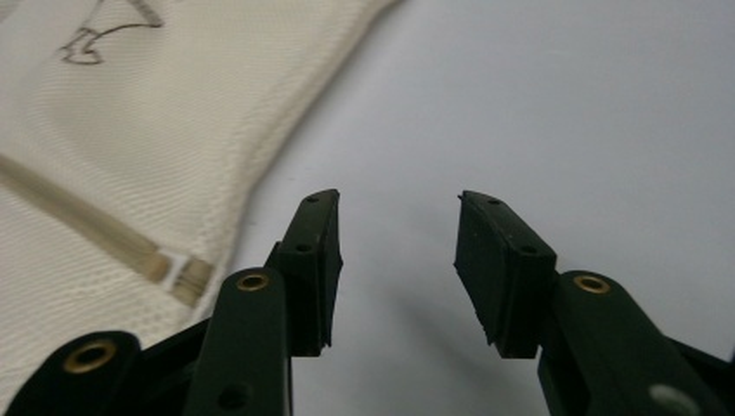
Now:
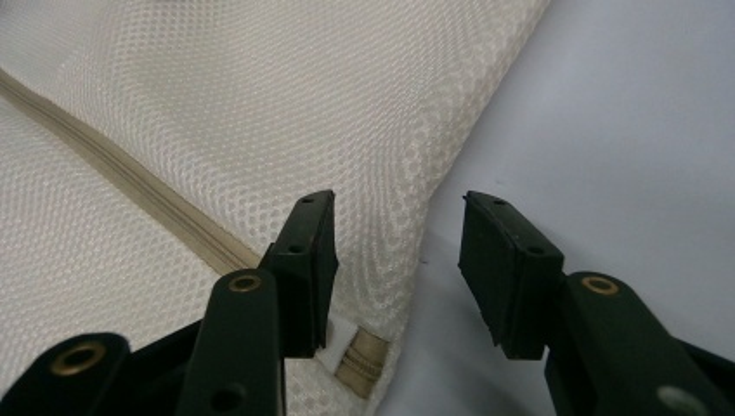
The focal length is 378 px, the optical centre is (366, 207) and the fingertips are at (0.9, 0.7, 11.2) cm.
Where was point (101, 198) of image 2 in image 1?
[6, 206]
